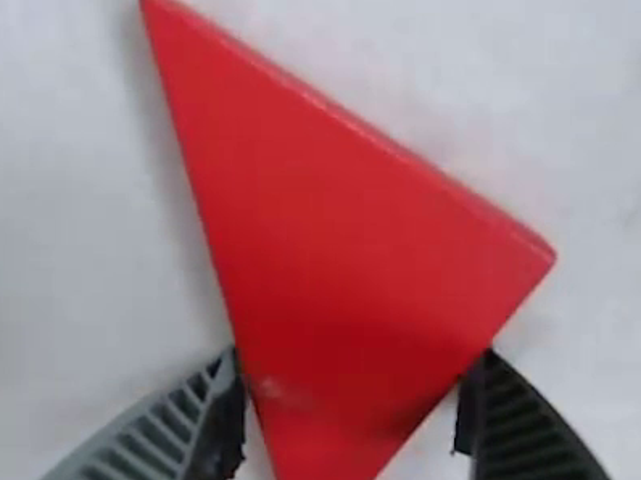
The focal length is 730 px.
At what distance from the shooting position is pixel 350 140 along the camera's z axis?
0.109m

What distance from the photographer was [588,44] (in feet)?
0.363

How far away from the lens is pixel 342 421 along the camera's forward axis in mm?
129

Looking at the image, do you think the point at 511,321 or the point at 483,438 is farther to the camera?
the point at 511,321

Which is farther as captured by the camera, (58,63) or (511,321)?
(511,321)

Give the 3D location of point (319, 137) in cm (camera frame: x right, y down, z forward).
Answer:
(0.0, -1.5, 10.9)

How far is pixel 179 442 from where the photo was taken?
0.101m

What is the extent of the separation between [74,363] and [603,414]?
0.099 metres

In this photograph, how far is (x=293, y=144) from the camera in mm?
109

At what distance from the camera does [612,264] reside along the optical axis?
0.420 feet

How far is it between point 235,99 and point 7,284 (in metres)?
0.052

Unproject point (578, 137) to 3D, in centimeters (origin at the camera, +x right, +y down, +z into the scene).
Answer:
(4.1, -1.6, 11.8)

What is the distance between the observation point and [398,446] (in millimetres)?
131

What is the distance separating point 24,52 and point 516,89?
7.5 cm

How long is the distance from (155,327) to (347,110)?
0.051 metres

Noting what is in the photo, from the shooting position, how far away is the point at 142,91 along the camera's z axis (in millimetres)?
113

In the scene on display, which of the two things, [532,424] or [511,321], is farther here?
[511,321]

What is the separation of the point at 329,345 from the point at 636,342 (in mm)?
57

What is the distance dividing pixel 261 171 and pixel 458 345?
44mm

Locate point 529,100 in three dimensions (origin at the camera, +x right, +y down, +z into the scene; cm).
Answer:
(3.2, -2.2, 11.5)

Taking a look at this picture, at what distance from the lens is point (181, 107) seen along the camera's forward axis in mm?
107
